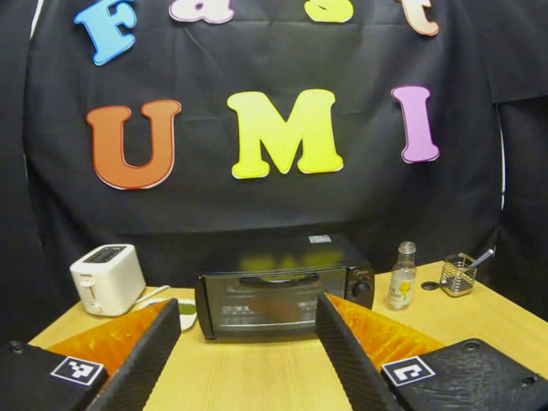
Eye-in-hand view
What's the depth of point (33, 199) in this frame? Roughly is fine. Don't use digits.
seventy-two centimetres
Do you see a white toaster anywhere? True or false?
true
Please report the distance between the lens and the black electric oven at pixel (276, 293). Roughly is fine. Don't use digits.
fifty-two centimetres
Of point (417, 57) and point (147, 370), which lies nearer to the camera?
point (147, 370)
